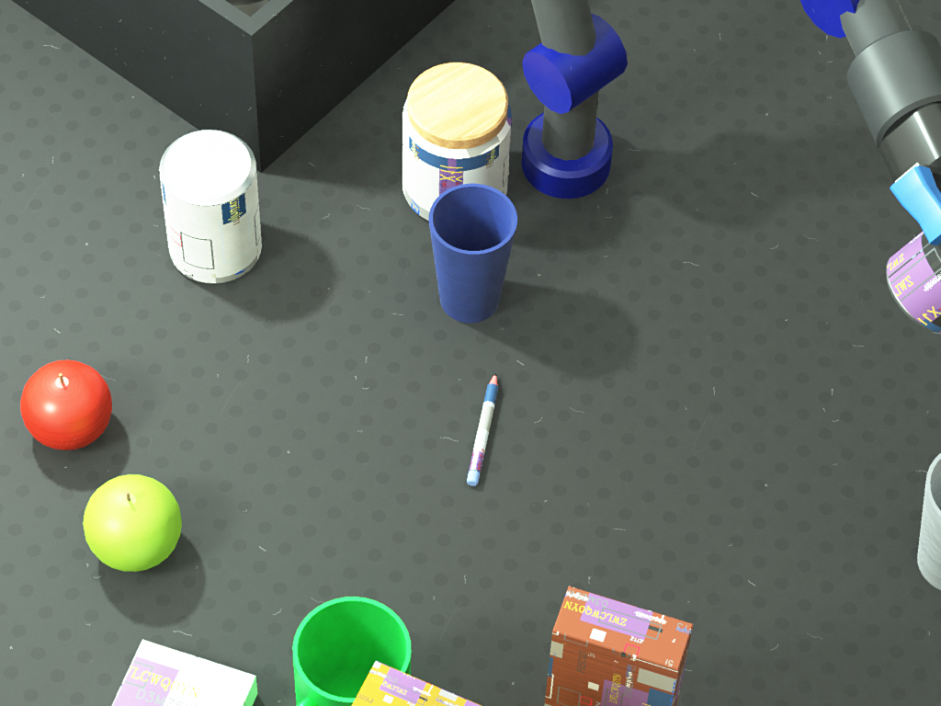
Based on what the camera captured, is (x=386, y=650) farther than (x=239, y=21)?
No

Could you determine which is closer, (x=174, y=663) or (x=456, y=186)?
(x=174, y=663)

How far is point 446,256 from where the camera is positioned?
1.955m

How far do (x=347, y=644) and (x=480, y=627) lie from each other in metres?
0.110

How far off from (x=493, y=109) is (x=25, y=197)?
0.394m

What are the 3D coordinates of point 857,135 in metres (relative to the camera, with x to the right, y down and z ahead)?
(0.323, -0.181, 2.148)

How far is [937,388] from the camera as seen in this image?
6.588ft

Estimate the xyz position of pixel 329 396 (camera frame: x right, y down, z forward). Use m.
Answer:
(-0.109, 0.034, 1.990)

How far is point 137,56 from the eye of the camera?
6.958 feet

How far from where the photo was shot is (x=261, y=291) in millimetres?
2044

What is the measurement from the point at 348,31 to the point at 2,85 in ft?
0.990

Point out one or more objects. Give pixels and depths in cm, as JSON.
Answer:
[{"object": "jar", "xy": [454, 133], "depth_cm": 199.2}, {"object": "cup", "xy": [471, 248], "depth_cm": 202.9}]

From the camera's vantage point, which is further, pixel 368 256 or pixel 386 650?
pixel 368 256

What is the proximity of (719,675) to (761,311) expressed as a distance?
1.071 ft

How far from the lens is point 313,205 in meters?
2.093

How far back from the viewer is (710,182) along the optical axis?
2.117 metres

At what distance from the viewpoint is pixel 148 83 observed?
84.23 inches

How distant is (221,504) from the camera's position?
6.343 ft
